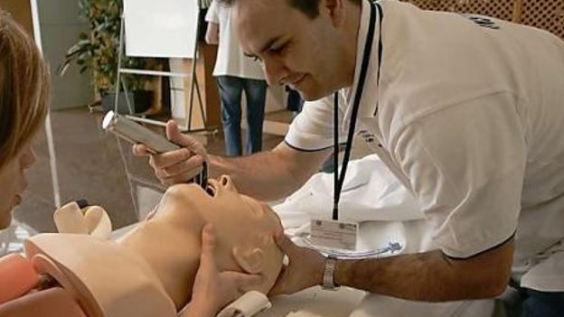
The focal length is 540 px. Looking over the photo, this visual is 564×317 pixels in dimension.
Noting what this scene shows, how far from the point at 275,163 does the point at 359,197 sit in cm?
23

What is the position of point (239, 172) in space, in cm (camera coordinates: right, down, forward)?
(-11, 4, 136)

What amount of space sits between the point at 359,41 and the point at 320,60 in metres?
0.08

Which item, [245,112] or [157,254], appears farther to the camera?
[245,112]

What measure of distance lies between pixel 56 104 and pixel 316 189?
558 centimetres

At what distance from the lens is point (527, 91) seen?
91 centimetres

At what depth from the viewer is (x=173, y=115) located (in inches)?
216

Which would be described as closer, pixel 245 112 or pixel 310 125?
pixel 310 125

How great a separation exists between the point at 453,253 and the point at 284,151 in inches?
24.3

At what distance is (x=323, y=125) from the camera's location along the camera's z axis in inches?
52.8

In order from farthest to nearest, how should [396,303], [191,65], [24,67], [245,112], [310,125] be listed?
[191,65] → [245,112] → [310,125] → [396,303] → [24,67]

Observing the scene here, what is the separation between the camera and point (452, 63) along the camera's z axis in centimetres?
88

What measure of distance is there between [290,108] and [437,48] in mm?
3844

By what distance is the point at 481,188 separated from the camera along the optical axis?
2.74ft

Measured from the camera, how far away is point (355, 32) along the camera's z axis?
1.01 metres

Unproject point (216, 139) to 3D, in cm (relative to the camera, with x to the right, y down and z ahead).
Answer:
(-51, -15, 420)

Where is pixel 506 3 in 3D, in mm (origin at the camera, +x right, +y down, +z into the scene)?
(1321, -918, 3326)

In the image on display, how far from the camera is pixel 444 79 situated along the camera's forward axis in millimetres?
858

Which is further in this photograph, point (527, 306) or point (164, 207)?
point (527, 306)

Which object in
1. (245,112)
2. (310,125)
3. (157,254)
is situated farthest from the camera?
(245,112)

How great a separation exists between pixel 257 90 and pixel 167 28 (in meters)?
1.26

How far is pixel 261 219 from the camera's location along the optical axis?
0.95m

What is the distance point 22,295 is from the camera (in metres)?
0.73
